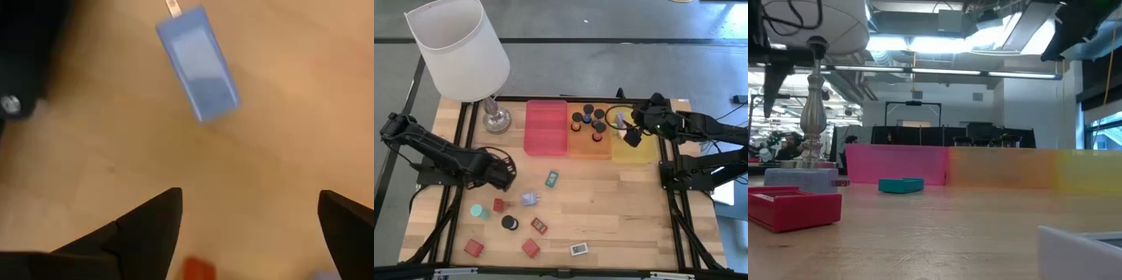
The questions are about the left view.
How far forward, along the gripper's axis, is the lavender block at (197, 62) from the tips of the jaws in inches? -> 2 inches
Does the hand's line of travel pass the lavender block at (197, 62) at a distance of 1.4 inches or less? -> No
